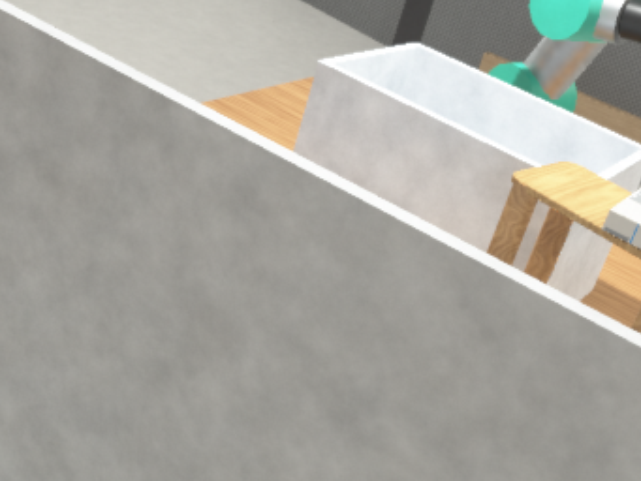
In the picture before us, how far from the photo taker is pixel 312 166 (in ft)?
3.00

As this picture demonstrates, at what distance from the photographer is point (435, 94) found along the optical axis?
150.2 centimetres

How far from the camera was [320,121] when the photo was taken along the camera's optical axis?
1.32 m

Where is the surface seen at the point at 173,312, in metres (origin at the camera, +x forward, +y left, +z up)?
(1.034, 0.145, -0.071)

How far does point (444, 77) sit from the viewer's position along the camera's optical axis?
4.876 feet

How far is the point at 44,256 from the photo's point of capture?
1.11 metres

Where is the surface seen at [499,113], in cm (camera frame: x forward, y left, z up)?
(145.3, -25.3, 18.0)

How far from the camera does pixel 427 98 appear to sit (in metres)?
1.51

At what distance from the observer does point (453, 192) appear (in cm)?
124.2

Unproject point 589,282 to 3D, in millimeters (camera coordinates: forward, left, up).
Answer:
(1409, -368, -58)

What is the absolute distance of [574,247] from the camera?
1.23m

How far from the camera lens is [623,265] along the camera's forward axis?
5.108 feet

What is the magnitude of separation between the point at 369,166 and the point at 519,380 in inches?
20.12

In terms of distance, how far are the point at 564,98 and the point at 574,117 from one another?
266mm

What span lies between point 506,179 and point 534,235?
0.240 ft

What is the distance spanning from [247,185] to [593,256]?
1.934 ft
